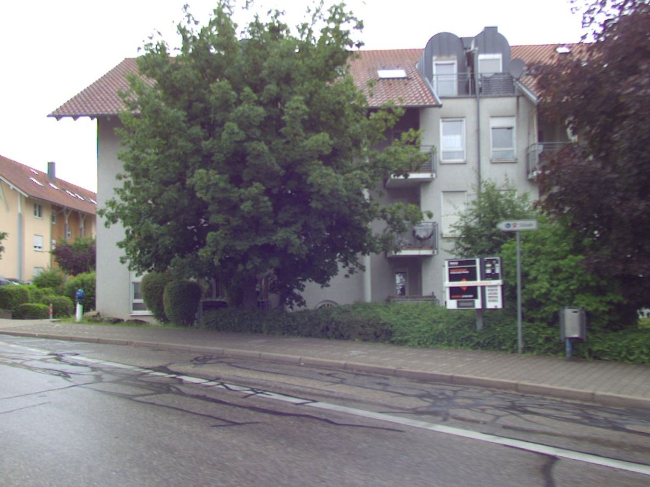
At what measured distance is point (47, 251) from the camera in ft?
152

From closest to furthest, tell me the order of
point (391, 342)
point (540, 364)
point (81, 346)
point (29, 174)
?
point (540, 364), point (391, 342), point (81, 346), point (29, 174)

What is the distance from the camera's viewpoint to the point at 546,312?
10.5 m

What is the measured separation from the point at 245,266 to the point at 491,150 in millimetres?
11543

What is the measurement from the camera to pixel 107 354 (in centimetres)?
1106

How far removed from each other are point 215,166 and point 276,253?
250cm

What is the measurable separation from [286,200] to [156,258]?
408cm

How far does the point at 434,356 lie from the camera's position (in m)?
10.3

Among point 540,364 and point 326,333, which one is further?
point 326,333

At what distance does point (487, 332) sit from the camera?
11052mm

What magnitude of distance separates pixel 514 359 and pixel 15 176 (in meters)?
48.5

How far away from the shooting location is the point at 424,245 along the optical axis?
20.0 meters

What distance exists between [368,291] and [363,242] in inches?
243

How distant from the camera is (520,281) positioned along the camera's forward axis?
1090 cm

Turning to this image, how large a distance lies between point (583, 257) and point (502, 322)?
6.85 feet

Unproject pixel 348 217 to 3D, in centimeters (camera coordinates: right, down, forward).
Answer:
(55, -62, 1306)

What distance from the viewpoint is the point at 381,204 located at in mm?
14749

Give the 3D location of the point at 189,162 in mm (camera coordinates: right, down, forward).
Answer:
(-3266, -1901, 12666)

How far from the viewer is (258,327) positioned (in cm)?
1412

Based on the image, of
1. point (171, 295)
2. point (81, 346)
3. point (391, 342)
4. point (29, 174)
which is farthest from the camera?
point (29, 174)

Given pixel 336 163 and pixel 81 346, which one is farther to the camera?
pixel 336 163

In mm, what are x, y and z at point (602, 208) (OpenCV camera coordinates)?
(5299, -641, 10419)

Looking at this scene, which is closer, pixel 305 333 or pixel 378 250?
pixel 305 333
